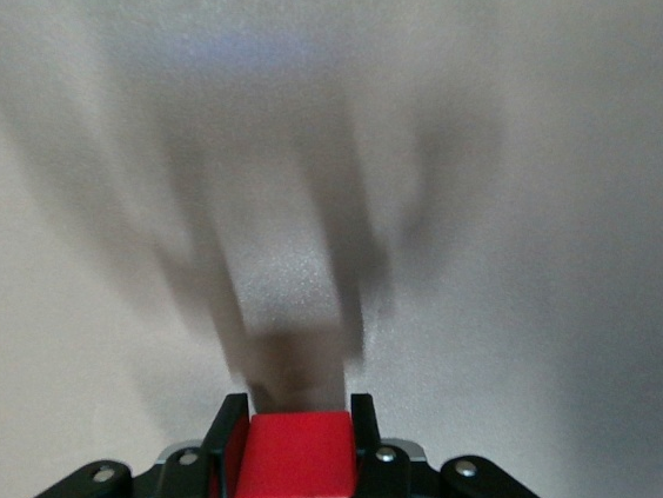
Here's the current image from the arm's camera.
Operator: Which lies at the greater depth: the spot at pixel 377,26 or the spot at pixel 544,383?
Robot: The spot at pixel 544,383
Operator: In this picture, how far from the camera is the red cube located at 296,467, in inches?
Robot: 5.3 inches
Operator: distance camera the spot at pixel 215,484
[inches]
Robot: 4.7 inches
